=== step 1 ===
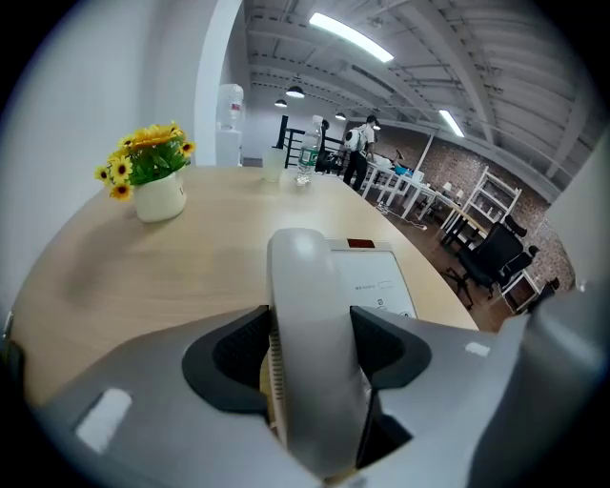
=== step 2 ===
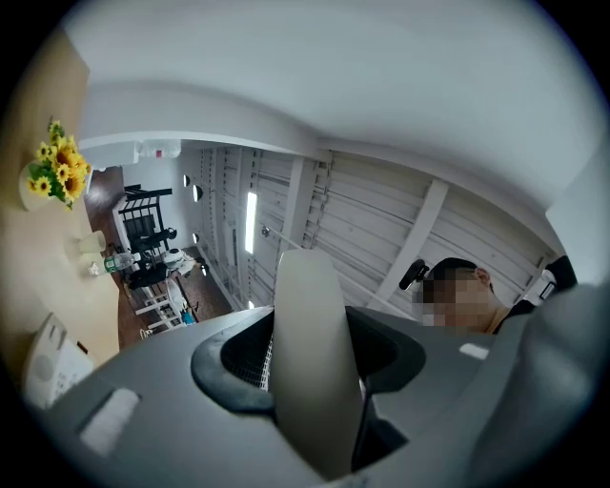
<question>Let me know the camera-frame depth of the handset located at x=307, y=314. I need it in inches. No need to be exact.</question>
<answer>4 in</answer>
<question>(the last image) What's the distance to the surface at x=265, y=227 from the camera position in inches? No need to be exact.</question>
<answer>92 in</answer>
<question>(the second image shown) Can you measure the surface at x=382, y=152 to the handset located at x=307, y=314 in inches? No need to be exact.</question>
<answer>60 in</answer>
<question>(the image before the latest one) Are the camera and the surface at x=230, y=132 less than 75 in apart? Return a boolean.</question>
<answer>true</answer>
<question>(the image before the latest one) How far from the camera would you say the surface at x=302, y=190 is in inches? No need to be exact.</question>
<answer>18 in</answer>
